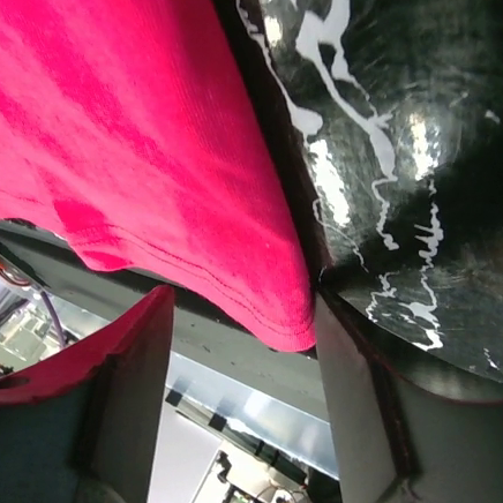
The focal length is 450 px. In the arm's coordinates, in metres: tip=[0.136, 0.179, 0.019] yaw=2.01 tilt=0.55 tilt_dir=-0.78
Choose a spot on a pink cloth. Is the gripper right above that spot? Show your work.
Pink cloth: at (60, 92)
Going straight down, the gripper lands at: (243, 294)
Gap right in the image ≈ -0.058 m
Gap up in the image ≈ 0.056 m
Image right, in the arm's axes = (cos(yaw), sin(yaw)) = (cos(2.01), sin(2.01)) = (-0.425, 0.905)
Image up, in the arm's axes = (-sin(yaw), cos(yaw)) = (-0.905, -0.425)
Move = gap right · image right + gap up · image up = -0.058 · (-0.425, 0.905) + 0.056 · (-0.905, -0.425) = (-0.026, -0.076) m
Goal = tip + move = (0.136, 0.179) + (-0.026, -0.076) = (0.110, 0.103) m
Length of the move = √((-0.026)² + (-0.076)²) = 0.080 m
Lined up (within 0.02 m)? 0.080 ≥ 0.02, so no
